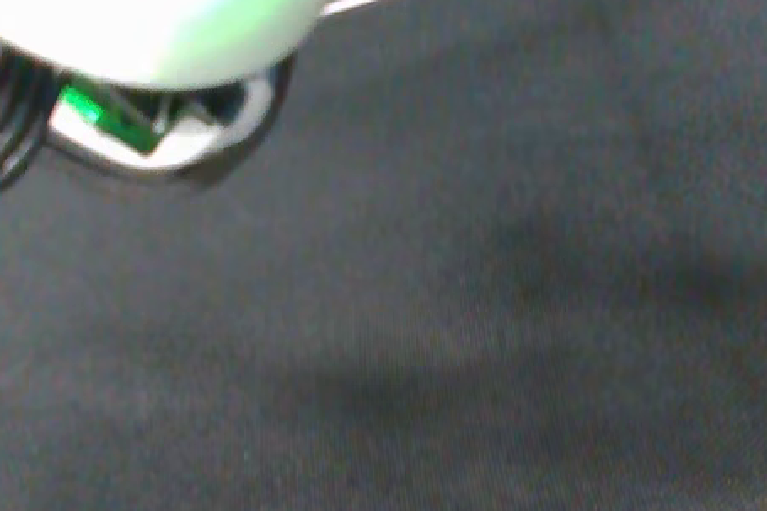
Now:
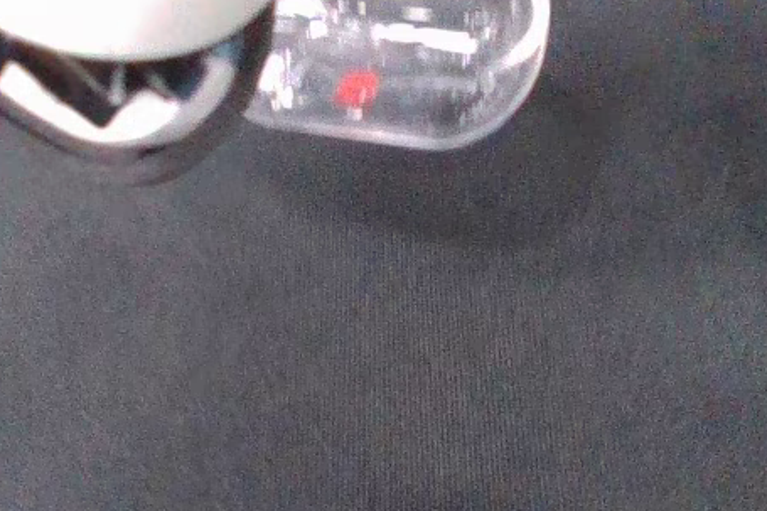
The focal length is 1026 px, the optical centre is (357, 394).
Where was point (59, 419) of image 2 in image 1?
out of view
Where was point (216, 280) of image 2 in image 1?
[199, 486]
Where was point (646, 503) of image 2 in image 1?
out of view
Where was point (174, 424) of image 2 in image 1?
out of view
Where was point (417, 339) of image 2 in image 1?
out of view
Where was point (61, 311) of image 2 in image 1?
out of view
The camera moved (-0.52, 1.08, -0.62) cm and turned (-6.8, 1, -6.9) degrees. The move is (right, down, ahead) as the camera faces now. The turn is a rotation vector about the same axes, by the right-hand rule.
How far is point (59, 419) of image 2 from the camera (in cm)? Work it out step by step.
Match in image 1: out of view, so can't triangulate
Estimated depth ≈ 16.0 cm
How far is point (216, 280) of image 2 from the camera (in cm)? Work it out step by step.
Match in image 1: (199, 486)
Lens distortion: small
Without the rotation = (199, 486) rotated by (6.8, -1, 6.9) degrees = (178, 344)
Disparity in y = 344 - 280 = 64 px
Pixels from centre = 344 - 394 = -50 px
Depth = (focal length * move down - pixels from centre * move ahead) / disparity = (1026 * 1.08 - (-50) * (-0.62)) / 64 = (1108.08 - 31) / 64 = 1077.08 / 64 = 16.8 cm
